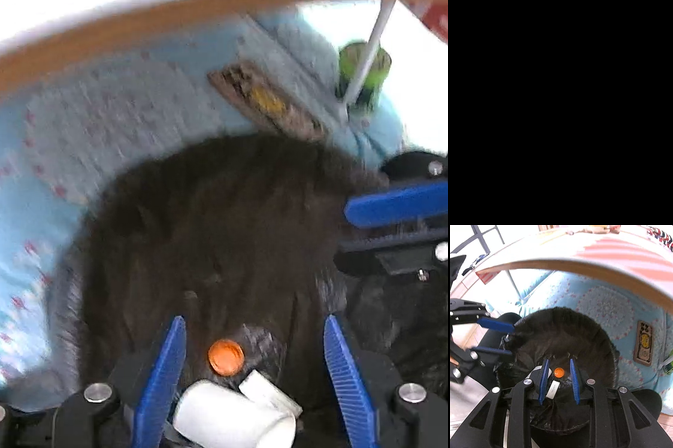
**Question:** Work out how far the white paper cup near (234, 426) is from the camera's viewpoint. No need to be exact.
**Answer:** 249 millimetres

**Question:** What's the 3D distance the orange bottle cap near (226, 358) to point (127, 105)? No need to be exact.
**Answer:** 293 millimetres

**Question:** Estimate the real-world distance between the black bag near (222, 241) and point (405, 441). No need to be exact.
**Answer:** 228 millimetres

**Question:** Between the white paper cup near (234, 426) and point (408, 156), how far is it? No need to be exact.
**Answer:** 336 millimetres

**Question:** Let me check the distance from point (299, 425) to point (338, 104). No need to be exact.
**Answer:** 419 millimetres

